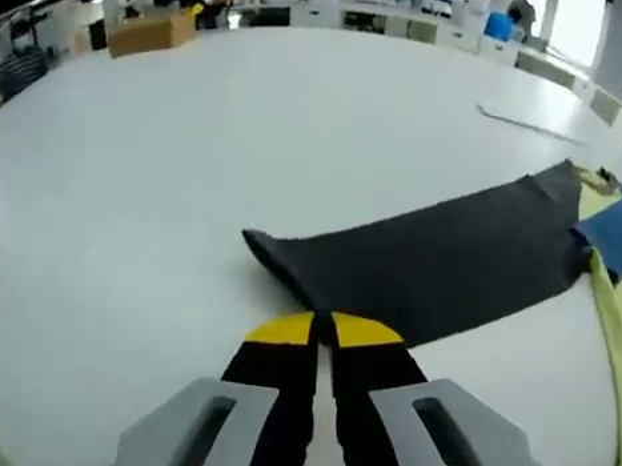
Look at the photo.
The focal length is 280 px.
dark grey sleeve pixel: [442, 261]
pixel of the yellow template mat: not found
